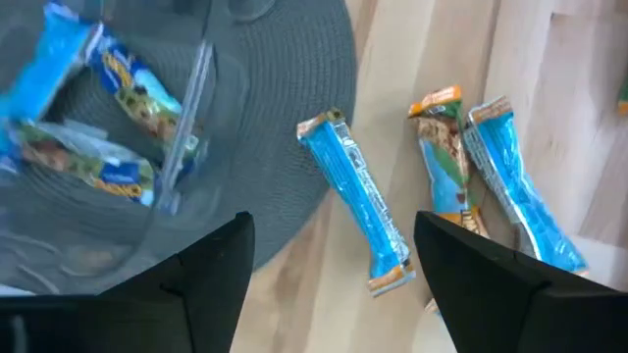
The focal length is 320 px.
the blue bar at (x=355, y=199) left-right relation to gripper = right
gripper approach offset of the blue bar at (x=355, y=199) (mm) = 100
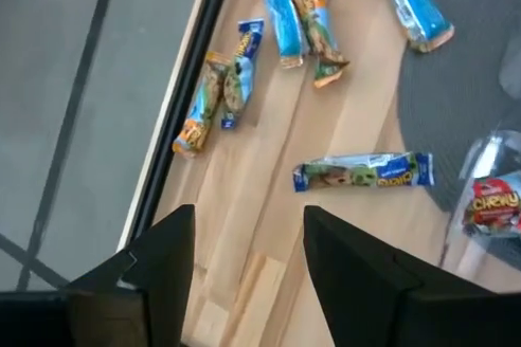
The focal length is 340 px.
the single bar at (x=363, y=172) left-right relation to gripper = right
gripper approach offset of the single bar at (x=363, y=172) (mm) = 221
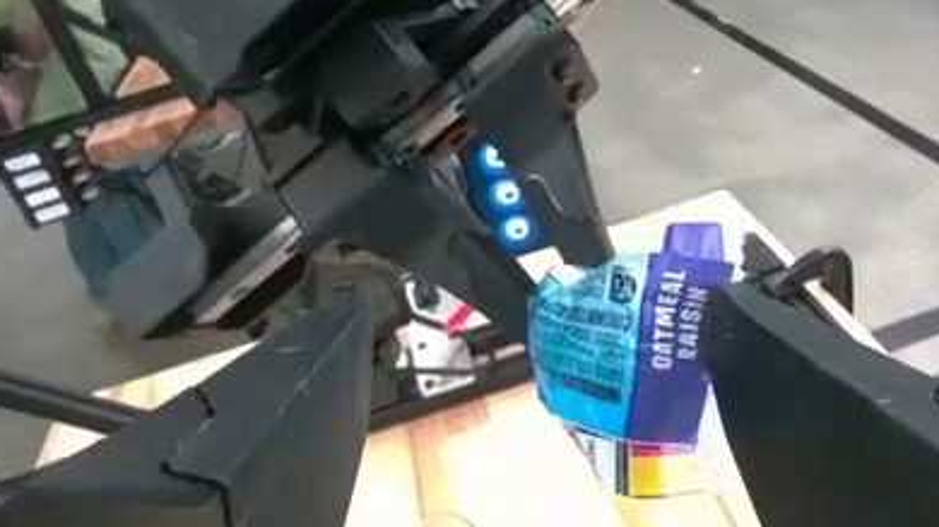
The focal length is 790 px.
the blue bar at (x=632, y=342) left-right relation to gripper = right
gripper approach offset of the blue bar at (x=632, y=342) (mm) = 7
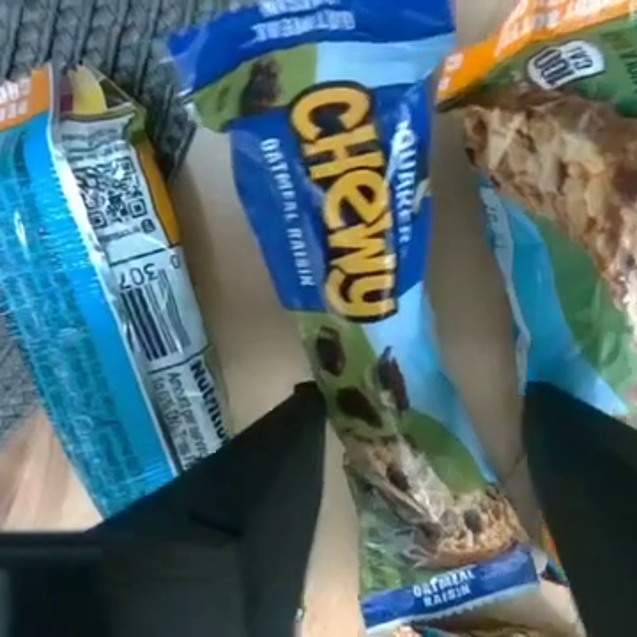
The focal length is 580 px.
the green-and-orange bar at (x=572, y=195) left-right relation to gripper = right
